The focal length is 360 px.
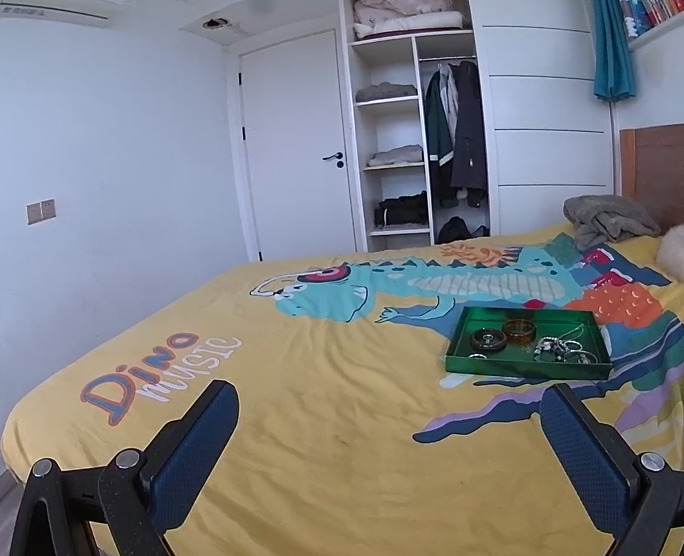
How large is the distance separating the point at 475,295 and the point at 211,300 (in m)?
0.867

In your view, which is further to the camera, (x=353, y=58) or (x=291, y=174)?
(x=291, y=174)

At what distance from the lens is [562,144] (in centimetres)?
150.7

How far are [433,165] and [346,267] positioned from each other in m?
0.922

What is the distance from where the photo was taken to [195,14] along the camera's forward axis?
1790 millimetres

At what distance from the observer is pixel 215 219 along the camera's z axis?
254.4 centimetres

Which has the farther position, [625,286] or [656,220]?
[656,220]

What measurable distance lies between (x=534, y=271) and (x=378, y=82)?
1.820m

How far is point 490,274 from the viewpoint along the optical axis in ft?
3.339

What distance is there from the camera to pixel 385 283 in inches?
42.72

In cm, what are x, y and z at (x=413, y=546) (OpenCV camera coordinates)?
(6.6, 28.9, 29.7)

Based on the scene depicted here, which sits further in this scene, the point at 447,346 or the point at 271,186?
the point at 271,186

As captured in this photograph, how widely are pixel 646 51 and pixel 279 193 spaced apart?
258.3 cm

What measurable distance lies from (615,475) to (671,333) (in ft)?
2.168

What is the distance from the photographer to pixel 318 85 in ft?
7.694

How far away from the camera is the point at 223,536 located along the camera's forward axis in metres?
0.320

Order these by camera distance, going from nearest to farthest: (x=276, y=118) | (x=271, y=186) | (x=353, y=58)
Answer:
(x=353, y=58) → (x=276, y=118) → (x=271, y=186)

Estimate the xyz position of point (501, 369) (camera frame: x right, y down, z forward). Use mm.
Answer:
(271, 159, 553)

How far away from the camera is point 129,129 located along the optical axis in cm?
170.8

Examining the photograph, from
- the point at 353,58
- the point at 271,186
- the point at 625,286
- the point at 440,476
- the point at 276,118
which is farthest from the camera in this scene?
the point at 271,186

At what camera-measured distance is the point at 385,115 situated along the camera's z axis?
7.268 ft

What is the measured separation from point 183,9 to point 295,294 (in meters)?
2.170

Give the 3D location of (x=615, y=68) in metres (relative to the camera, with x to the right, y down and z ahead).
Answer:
(1.198, -0.973, 1.044)
